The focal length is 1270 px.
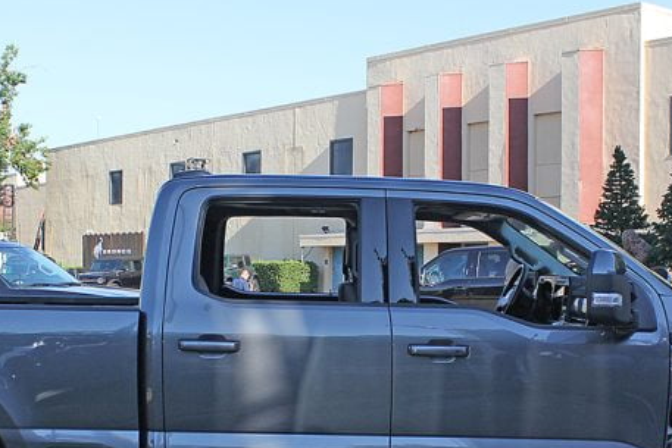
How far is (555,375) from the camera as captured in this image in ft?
18.6

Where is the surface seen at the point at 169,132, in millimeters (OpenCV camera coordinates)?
(-7020, -3834, 53604)

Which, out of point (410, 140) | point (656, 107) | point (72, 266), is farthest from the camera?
point (72, 266)

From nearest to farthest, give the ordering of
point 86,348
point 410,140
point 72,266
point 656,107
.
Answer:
point 86,348 < point 656,107 < point 410,140 < point 72,266

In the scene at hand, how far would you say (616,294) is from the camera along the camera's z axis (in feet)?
18.1

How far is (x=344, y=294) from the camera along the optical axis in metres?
5.92

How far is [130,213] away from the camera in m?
56.1

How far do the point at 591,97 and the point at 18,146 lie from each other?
29.1m

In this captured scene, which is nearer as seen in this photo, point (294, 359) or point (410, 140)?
point (294, 359)

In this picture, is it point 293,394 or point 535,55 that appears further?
point 535,55

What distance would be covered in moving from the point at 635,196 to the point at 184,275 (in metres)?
29.8

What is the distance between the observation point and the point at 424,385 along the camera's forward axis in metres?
5.63

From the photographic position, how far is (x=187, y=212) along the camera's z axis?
19.5ft

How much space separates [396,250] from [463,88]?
35.6 m

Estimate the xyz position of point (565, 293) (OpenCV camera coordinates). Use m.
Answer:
(1.07, 0.32, 5.91)

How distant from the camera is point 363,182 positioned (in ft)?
19.9

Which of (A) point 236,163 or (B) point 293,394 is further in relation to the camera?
(A) point 236,163

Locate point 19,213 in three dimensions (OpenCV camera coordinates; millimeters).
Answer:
(-16350, -531, 65204)

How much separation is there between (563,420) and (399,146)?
38.0 meters

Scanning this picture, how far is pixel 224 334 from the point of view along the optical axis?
560 cm

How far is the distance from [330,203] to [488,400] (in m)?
1.20

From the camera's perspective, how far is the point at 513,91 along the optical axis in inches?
1528

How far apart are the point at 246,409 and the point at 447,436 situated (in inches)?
35.8
